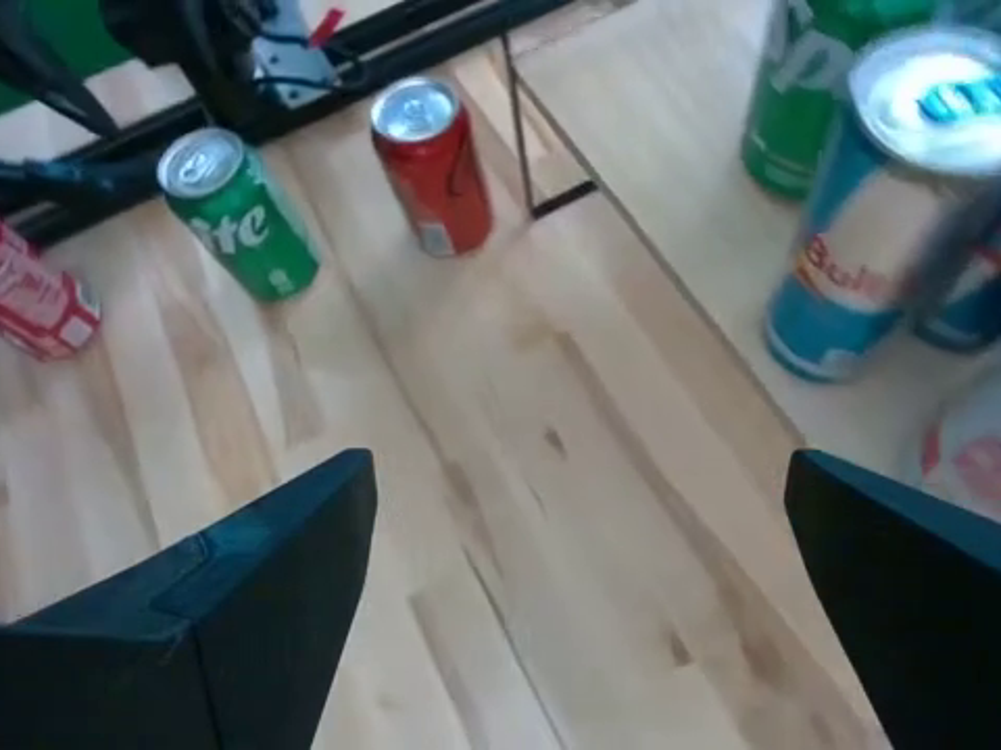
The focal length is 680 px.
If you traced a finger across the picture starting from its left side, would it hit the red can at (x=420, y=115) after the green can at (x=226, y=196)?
Yes
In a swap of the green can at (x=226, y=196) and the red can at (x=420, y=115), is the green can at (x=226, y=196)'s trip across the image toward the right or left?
Right
